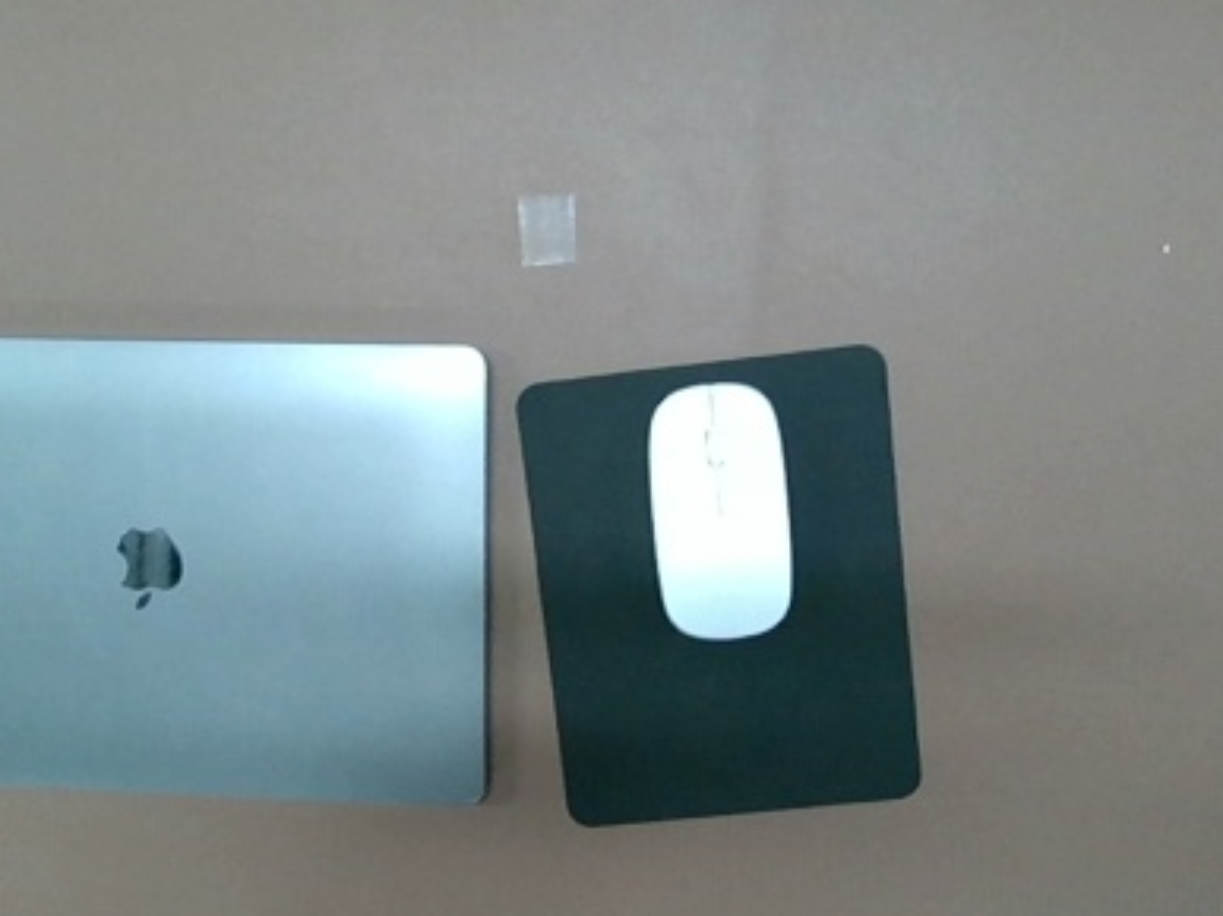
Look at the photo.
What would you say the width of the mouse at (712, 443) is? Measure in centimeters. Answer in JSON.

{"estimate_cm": 5.9}

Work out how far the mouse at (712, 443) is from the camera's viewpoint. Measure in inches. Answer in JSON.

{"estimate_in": 21.3}

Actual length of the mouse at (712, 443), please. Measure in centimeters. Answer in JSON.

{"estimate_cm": 11.5}

